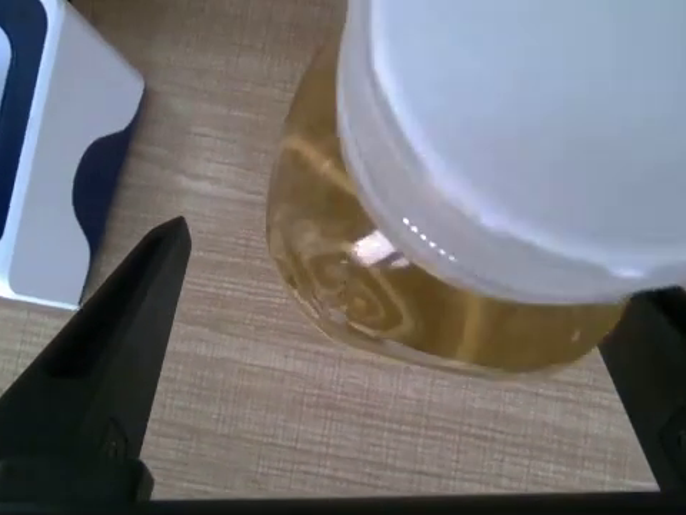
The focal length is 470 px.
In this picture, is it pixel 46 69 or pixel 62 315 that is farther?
pixel 62 315

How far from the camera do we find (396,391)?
0.662ft

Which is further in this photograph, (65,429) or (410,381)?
(410,381)

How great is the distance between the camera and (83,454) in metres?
0.067

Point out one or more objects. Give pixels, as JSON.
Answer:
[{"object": "white-capped jar", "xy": [508, 188]}]

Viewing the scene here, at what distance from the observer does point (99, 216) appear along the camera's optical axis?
201mm

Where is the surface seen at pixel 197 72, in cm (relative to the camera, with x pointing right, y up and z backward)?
(-6.9, 8.8, -21.9)

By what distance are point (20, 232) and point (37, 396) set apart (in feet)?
0.369

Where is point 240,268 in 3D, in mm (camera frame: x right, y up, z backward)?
(-46, -5, -207)

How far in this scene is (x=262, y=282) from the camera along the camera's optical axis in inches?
8.14

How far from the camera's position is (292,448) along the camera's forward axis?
198 mm

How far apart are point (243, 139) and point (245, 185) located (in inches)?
0.86

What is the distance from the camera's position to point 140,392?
0.294ft

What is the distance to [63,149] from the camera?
0.556 ft

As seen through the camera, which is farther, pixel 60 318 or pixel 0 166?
pixel 60 318

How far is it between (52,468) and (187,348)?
5.69 inches

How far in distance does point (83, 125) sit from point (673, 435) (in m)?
0.202

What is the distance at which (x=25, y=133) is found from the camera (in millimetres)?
154
